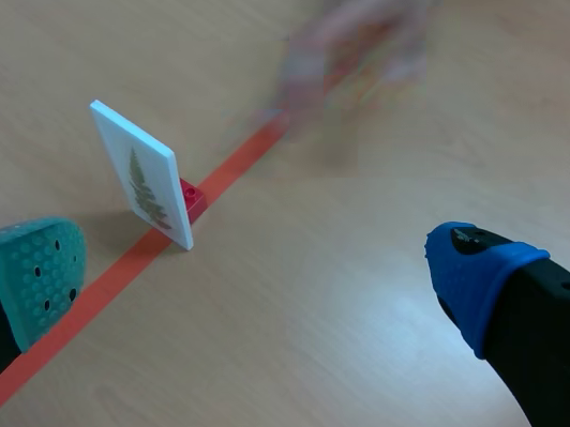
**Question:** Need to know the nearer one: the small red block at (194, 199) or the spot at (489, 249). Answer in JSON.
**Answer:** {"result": "spot at (489, 249)"}

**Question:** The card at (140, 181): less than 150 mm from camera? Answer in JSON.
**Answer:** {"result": false}

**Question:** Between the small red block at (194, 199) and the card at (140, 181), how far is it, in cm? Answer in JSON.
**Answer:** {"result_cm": 6.8}

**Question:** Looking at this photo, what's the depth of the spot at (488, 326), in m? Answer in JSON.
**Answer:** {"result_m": 0.093}

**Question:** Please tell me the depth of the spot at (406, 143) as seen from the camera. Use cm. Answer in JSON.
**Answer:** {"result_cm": 37.5}

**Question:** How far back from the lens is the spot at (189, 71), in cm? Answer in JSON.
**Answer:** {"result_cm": 39.9}

